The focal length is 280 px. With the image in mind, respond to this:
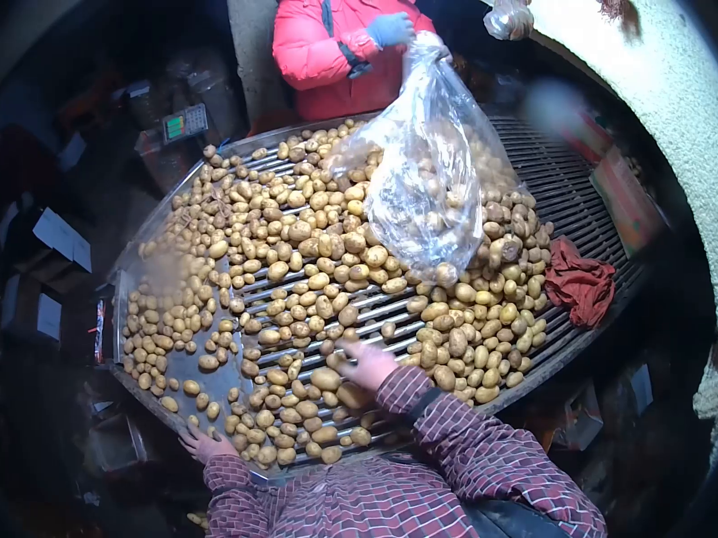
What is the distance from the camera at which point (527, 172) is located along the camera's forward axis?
35.03 inches

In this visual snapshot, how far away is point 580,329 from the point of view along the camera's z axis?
0.62 m

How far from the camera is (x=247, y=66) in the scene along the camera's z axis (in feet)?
3.84

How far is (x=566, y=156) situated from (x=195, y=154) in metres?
2.00

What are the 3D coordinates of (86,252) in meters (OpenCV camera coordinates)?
(-2.071, -0.110, 1.324)

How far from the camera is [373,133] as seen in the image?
0.58 metres

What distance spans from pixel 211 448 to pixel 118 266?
634 millimetres

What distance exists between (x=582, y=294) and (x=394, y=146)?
67.7cm

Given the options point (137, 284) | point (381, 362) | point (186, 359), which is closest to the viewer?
point (381, 362)

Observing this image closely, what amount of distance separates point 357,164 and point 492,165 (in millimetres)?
404

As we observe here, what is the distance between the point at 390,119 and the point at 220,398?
779 millimetres

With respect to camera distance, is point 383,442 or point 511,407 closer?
point 383,442

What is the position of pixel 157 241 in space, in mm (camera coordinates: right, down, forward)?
(-623, -81, 689)

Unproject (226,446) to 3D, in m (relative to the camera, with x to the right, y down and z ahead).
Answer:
(-0.278, 0.382, 0.449)

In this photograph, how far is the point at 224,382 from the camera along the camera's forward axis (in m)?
0.55

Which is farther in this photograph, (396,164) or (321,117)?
(321,117)

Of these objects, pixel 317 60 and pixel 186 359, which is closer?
pixel 317 60

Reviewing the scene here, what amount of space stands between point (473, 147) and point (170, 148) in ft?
4.58

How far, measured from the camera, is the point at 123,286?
2.005ft

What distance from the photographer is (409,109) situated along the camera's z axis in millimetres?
576

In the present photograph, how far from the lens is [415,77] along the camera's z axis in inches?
22.17

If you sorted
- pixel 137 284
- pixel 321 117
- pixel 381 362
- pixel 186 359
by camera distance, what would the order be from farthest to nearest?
pixel 321 117, pixel 137 284, pixel 186 359, pixel 381 362

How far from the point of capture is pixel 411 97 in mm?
570
